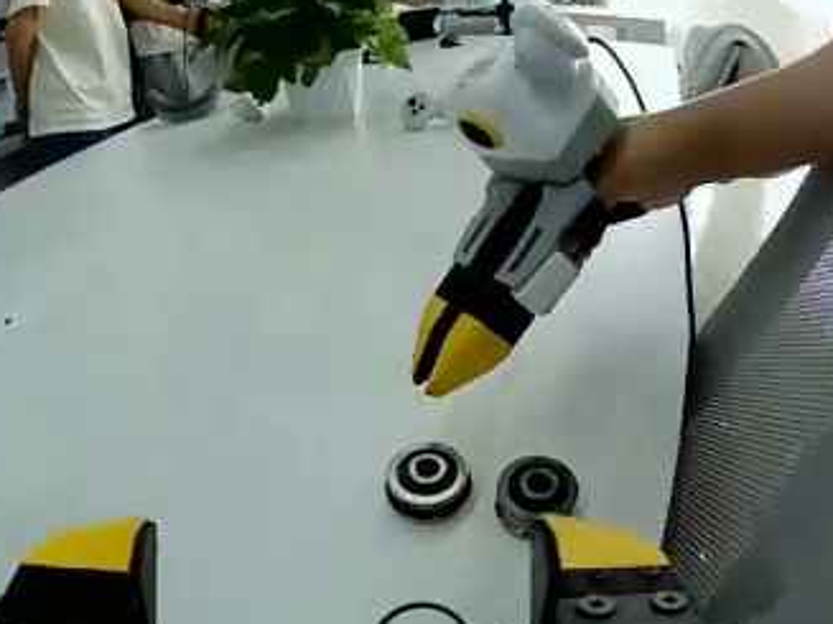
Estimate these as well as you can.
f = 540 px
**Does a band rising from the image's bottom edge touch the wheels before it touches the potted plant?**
yes

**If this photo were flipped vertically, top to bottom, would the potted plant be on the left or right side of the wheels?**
left

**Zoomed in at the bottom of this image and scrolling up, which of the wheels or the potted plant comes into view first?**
the wheels

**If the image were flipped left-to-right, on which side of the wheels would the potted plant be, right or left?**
right

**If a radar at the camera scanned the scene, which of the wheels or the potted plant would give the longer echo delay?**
the potted plant

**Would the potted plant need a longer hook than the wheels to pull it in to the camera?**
yes

